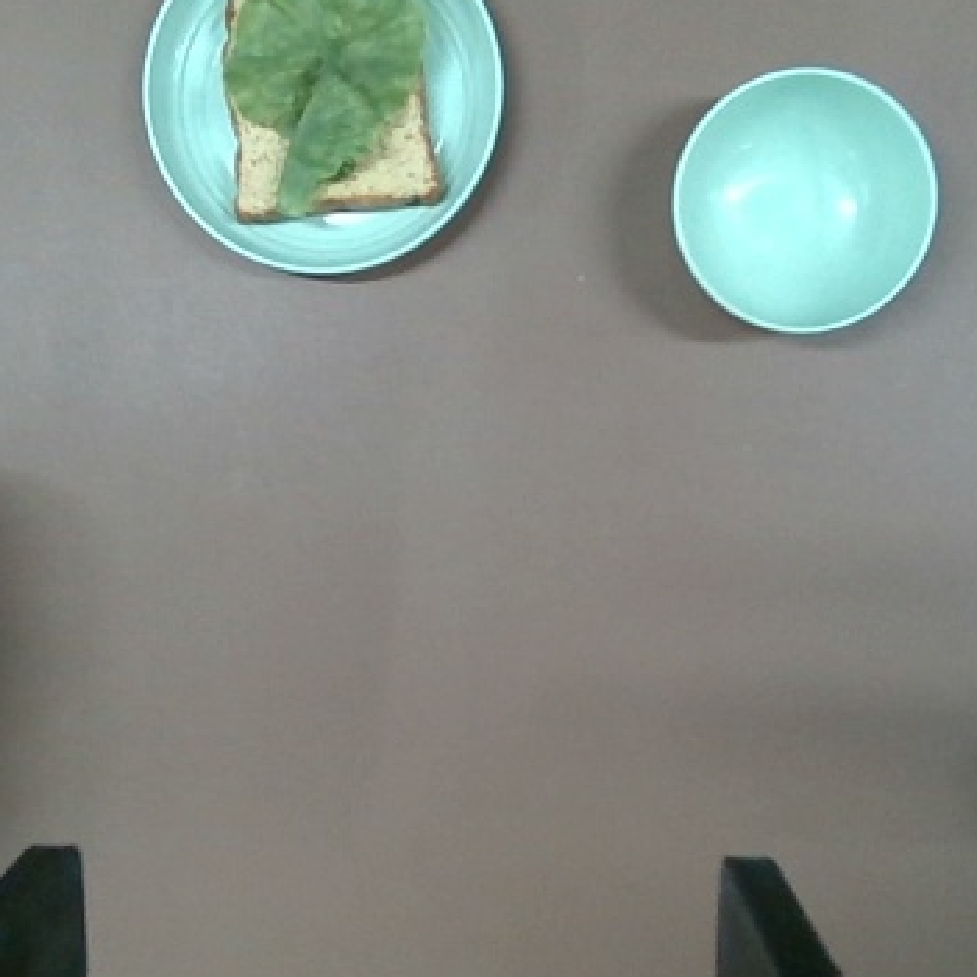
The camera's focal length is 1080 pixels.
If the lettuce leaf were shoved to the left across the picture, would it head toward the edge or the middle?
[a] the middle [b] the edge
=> b
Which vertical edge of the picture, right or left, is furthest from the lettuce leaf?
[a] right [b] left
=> a
